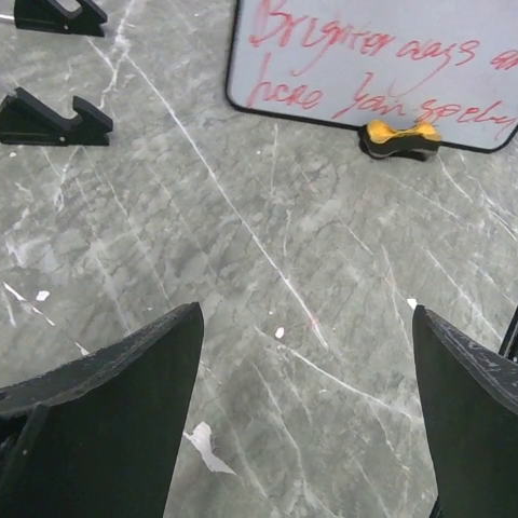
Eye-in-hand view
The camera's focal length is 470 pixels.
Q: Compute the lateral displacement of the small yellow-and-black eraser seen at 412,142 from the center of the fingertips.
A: 8 centimetres to the right
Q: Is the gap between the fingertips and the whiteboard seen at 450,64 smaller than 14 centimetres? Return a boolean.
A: False
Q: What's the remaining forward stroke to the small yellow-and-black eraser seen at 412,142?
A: 29 centimetres
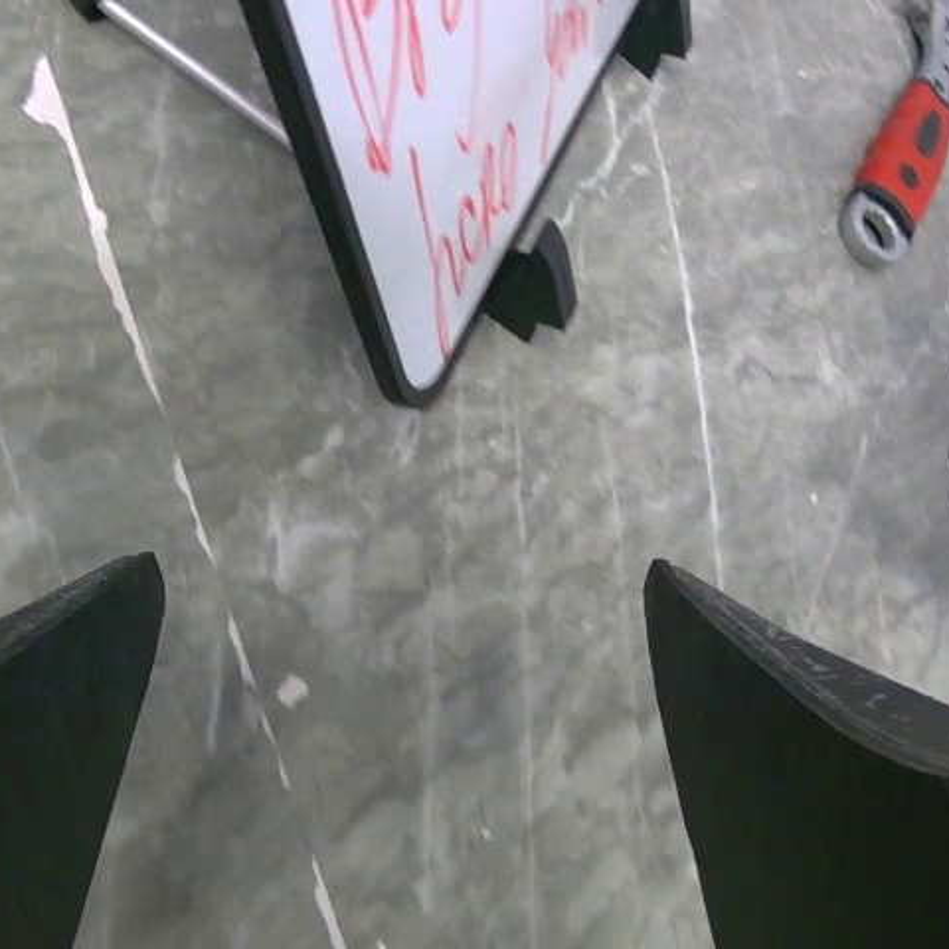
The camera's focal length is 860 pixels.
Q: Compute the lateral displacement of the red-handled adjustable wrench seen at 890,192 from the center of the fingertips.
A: 20 centimetres to the right
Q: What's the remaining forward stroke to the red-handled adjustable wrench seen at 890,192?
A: 25 centimetres
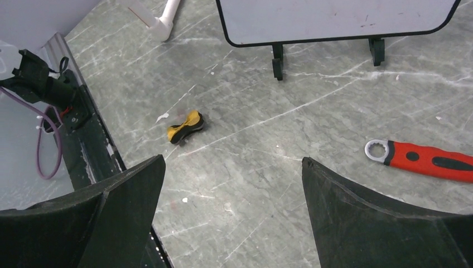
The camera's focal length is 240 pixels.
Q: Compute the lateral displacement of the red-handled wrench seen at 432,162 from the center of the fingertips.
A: 24 centimetres to the right
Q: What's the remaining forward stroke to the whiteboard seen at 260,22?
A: 27 centimetres
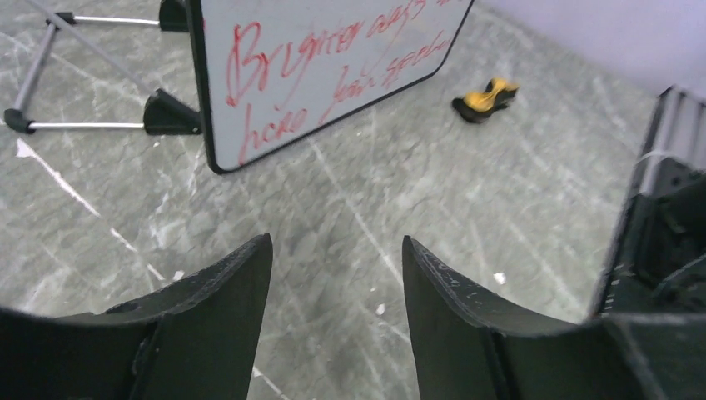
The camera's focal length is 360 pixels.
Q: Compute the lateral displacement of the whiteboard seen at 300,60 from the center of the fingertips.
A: 3 centimetres to the left
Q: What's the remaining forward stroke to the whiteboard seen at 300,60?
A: 15 centimetres
